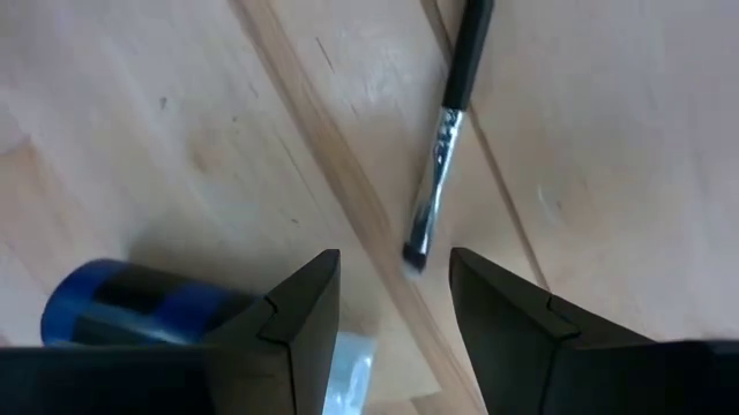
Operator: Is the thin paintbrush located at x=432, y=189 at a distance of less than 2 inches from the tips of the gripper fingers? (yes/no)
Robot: Yes.
